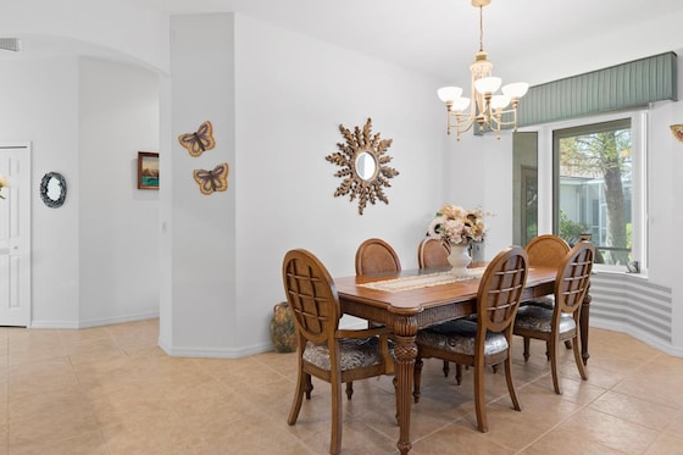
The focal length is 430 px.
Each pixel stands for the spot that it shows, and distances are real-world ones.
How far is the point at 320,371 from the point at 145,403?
4.23 ft

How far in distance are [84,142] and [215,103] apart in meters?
1.98

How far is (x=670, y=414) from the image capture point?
2.56 meters

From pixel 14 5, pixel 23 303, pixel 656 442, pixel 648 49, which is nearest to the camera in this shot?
pixel 656 442

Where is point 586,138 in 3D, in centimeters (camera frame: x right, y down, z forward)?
(271, -99, 469)

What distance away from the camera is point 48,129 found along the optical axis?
459 cm

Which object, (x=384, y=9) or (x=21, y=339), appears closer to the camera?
(x=384, y=9)

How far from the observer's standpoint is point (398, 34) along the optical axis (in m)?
4.04

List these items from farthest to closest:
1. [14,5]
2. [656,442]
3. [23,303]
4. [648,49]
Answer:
[23,303], [648,49], [14,5], [656,442]

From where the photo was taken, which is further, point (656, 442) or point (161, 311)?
point (161, 311)

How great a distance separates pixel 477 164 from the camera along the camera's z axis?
530cm

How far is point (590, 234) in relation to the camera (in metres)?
4.64

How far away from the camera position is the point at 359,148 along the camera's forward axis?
178 inches

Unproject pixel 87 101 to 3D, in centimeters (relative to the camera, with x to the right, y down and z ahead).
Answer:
(-275, -136, 461)

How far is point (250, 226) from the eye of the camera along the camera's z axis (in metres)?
3.73

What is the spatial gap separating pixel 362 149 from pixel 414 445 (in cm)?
304

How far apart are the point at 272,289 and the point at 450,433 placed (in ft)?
6.70

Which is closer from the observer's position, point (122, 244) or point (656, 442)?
point (656, 442)

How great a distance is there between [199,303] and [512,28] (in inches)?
147

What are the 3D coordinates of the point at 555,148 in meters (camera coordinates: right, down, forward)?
(2.50, -0.93, 4.95)

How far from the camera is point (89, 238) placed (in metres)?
4.65

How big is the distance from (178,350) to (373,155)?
2714 millimetres

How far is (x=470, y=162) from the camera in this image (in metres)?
5.37
